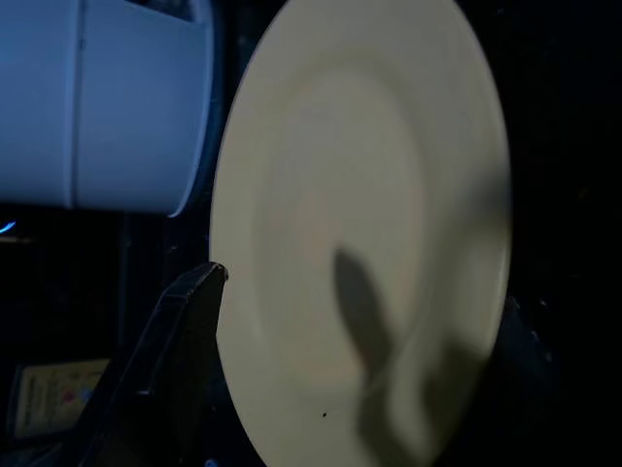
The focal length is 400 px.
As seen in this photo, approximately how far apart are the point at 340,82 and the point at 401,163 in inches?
1.95

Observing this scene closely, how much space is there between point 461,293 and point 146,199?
30.7cm

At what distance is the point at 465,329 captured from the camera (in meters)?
0.096

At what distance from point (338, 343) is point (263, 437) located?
0.203 ft

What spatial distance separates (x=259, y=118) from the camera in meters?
0.215

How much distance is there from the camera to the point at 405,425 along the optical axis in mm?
114

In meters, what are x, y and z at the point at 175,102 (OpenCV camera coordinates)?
(-0.105, -0.099, 0.306)

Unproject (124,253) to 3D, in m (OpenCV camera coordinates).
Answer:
(-0.256, 0.032, 0.544)

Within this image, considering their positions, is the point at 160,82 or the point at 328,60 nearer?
the point at 328,60

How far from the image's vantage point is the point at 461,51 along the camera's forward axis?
9.5cm

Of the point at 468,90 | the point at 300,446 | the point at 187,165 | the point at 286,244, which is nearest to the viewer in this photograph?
the point at 468,90

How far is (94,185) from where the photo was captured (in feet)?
1.032

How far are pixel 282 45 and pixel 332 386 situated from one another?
0.156 m

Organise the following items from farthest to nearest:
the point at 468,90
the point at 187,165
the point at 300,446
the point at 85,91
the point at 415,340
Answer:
the point at 187,165, the point at 85,91, the point at 300,446, the point at 415,340, the point at 468,90

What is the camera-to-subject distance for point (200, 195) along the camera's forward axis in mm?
354

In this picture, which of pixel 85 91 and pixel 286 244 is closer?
pixel 286 244

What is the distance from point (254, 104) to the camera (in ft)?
0.697

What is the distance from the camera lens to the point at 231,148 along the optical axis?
229mm

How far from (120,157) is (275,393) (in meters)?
0.222

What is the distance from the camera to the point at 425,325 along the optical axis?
4.60 inches

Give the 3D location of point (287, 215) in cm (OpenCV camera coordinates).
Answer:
(-1.2, -0.8, 21.2)

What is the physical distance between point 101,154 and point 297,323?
213 mm

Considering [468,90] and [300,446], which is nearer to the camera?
[468,90]
